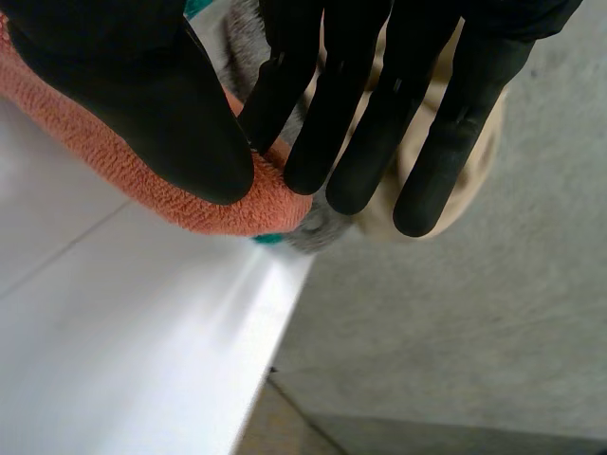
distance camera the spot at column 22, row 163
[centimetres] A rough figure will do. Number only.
16

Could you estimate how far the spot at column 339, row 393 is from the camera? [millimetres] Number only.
1111

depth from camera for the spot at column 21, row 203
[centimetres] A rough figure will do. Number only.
15

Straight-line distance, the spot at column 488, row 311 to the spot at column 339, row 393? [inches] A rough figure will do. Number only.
21

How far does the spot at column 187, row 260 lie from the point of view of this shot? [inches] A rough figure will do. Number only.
8

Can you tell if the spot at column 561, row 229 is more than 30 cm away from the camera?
yes

